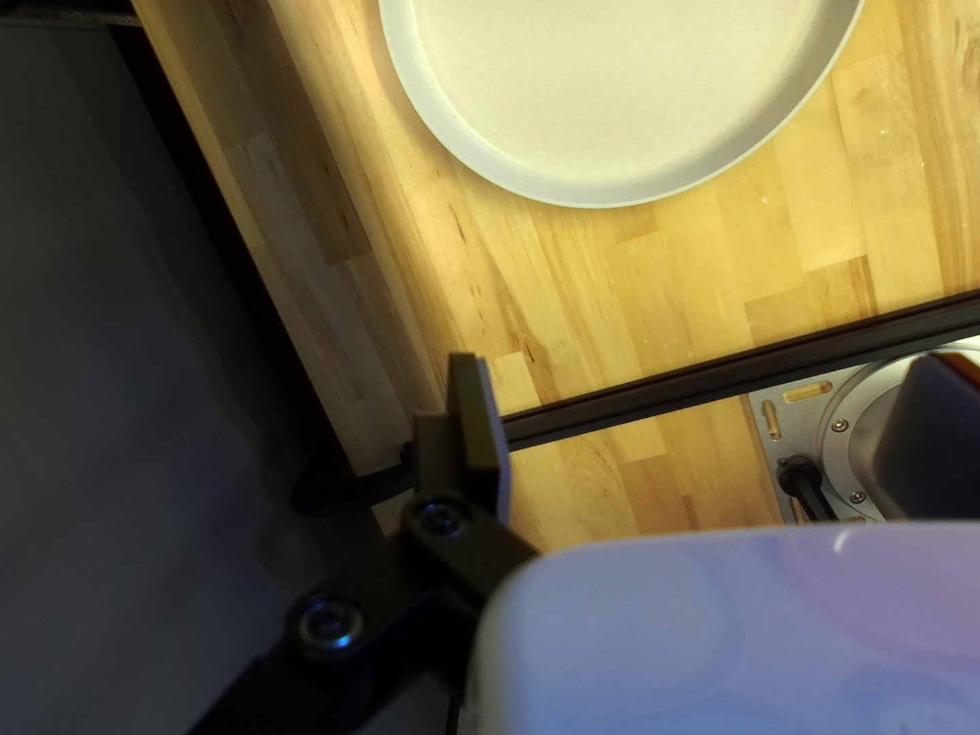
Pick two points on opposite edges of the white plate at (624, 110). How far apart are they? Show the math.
Physical span ≈ 21.4 cm
Edges: (413, 104), (802, 104)
Apparent span = 802 − 413 = 389 px
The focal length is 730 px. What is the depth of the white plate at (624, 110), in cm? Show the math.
Depth = focal length × physical span ÷ apparent span = 730 × 21.4 ÷ 389 = 40.2 cm
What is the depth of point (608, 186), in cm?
43.8
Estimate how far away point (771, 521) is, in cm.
50.9
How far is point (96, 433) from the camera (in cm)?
45.0
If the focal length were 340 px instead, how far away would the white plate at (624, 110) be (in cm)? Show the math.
Depth = focal length × physical span ÷ apparent span = 340 × 21.4 ÷ 389 = 18.7 cm
